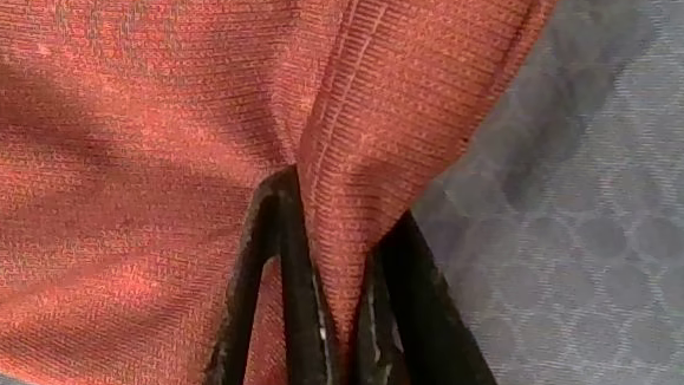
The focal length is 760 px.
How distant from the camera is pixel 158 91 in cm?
13.8

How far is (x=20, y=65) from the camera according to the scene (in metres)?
0.140

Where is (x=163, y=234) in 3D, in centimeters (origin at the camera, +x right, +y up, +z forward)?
(-3.5, -0.8, 14.5)

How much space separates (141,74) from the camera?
0.450ft

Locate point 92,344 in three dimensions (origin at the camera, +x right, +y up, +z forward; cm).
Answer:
(-5.1, -3.1, 14.9)

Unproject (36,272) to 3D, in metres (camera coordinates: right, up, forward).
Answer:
(-0.061, -0.016, 0.146)

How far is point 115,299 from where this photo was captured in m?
0.148

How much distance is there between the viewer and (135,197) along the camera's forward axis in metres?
0.147

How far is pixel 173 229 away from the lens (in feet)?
0.476

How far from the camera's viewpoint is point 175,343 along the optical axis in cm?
14.5

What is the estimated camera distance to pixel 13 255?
14.5 centimetres

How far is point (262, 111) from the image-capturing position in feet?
0.443
